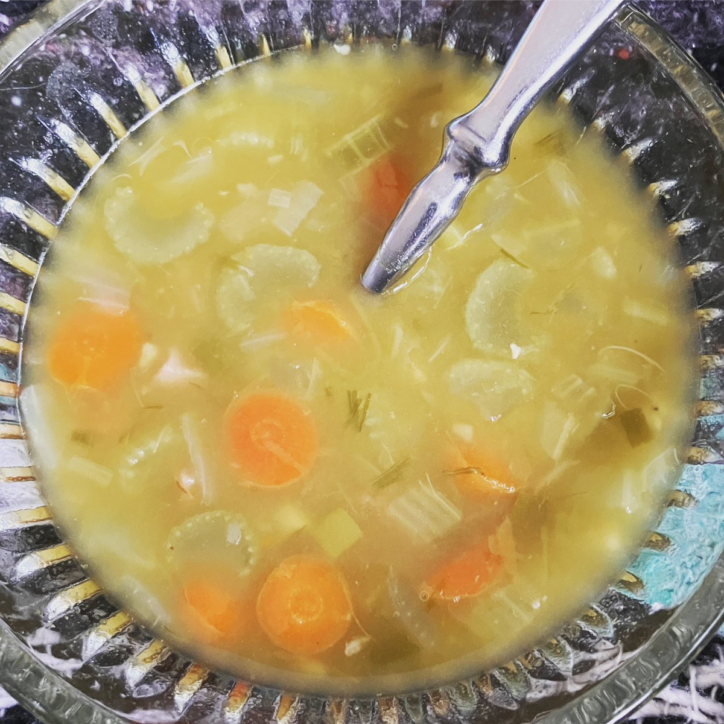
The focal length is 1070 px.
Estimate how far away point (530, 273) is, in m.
0.233
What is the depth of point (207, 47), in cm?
24.7
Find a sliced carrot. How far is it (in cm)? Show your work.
Position in the image: (304, 605)
Edges: (303, 555), (305, 654)
Size in the image = sqrt((305 - 303)^2 + (654 - 555)^2) = 99 px
True size ≈ 2.1 cm
Depth = focal length * true size / size in the image = 1070 * 2.1 / 99 = 22.7 cm
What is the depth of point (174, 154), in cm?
24.3
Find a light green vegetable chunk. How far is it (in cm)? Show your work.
Position in the image: (152, 230)
Edges: (106, 221), (207, 239)
Size in the image = sqrt((207 - 106)^2 + (239 - 221)^2) = 103 px
True size ≈ 2.3 cm
Depth = focal length * true size / size in the image = 1070 * 2.3 / 103 = 23.9 cm
